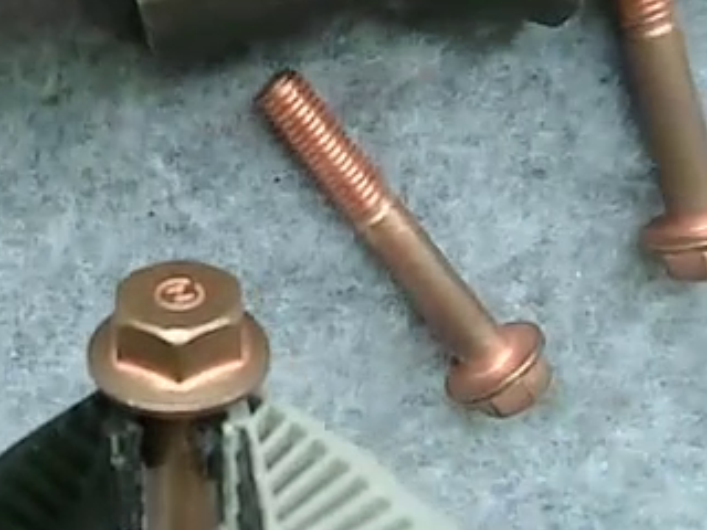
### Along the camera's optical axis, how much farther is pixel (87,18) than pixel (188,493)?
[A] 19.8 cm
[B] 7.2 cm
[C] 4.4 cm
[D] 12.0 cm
[C] 4.4 cm

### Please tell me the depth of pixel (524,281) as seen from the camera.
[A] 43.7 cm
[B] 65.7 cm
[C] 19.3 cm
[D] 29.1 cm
[C] 19.3 cm

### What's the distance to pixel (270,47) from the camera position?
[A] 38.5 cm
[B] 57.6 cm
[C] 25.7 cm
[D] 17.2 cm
[D] 17.2 cm

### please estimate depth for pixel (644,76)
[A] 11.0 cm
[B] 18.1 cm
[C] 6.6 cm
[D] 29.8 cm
[B] 18.1 cm

